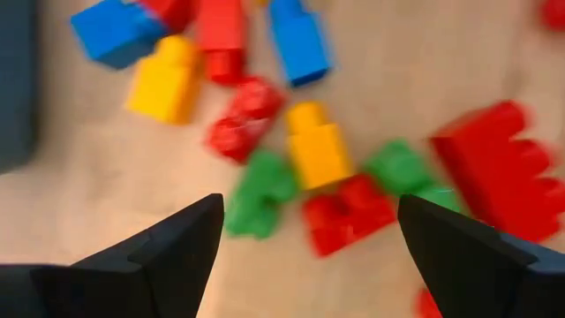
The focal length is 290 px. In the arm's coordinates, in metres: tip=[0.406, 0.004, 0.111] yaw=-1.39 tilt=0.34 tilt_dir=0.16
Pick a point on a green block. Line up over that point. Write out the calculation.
Green block: at (267, 188)
Going straight down, the gripper lands at: (299, 189)
Offset right in the image ≈ -0.021 m
Offset up in the image ≈ 0.001 m
Image right, in the arm's axes = (cos(yaw), sin(yaw)) = (cos(-1.39), sin(-1.39)) = (0.180, -0.984)
Image up, in the arm's axes = (-sin(yaw), cos(yaw)) = (0.984, 0.180)
Move = offset right · image right + offset up · image up = -0.021 · (0.180, -0.984) + 0.001 · (0.984, 0.180) = (-0.003, 0.021) m
Goal = tip + move = (0.406, 0.004) + (-0.003, 0.021) = (0.403, 0.025) m
Distance to move = √((-0.003)² + 0.021²) = 0.021 m
Lined up before moving (within 0.02 m)? 0.021 ≥ 0.02, so no
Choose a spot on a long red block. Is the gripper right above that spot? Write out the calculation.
Long red block: at (346, 215)
Going straight down, the gripper lands at: (299, 189)
Offset right in the image ≈ 0.031 m
Offset up in the image ≈ -0.018 m
Image right, in the arm's axes = (cos(yaw), sin(yaw)) = (cos(-1.39), sin(-1.39)) = (0.180, -0.984)
Image up, in the arm's axes = (-sin(yaw), cos(yaw)) = (0.984, 0.180)
Move = offset right · image right + offset up · image up = 0.031 · (0.180, -0.984) + (-0.018) · (0.984, 0.180) = (-0.012, -0.034) m
Goal = tip + move = (0.406, 0.004) + (-0.012, -0.034) = (0.394, -0.030) m
Distance to move = √((-0.012)² + (-0.034)²) = 0.036 m
Lined up (within 0.02 m)? 0.036 ≥ 0.02, so no
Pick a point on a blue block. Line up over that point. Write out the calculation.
Blue block: at (118, 30)
Going straight down, the gripper lands at: (299, 189)
Offset right in the image ≈ -0.121 m
Offset up in the image ≈ 0.106 m
Image right, in the arm's axes = (cos(yaw), sin(yaw)) = (cos(-1.39), sin(-1.39)) = (0.180, -0.984)
Image up, in the arm's axes = (-sin(yaw), cos(yaw)) = (0.984, 0.180)
Move = offset right · image right + offset up · image up = -0.121 · (0.180, -0.984) + 0.106 · (0.984, 0.180) = (0.083, 0.138) m
Goal = tip + move = (0.406, 0.004) + (0.083, 0.138) = (0.489, 0.142) m
Distance to move = √(0.083² + 0.138²) = 0.161 m
Lined up before moving (within 0.02 m)? 0.161 ≥ 0.02, so no
